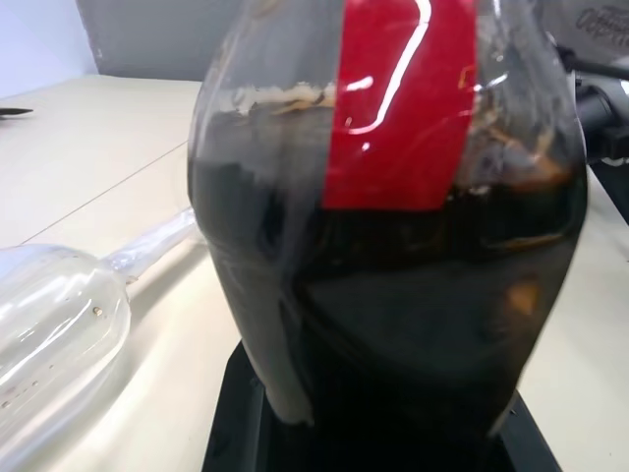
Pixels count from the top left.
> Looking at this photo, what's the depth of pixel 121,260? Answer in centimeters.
17.0
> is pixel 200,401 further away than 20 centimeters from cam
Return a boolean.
False
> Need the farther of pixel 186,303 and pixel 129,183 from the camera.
pixel 129,183
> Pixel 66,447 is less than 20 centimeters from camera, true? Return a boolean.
True
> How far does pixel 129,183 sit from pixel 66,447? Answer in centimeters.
22.2
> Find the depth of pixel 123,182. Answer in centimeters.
31.7
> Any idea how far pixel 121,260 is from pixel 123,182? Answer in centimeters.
17.3
